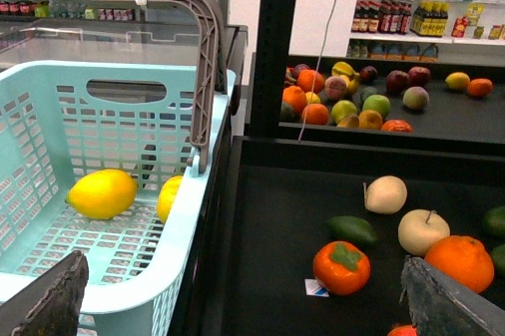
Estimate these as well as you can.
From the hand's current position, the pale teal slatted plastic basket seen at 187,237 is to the left.
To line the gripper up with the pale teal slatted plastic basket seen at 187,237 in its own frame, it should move 0.8 inches left and 2.6 inches down.
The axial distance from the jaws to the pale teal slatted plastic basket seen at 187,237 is 3.8 inches.
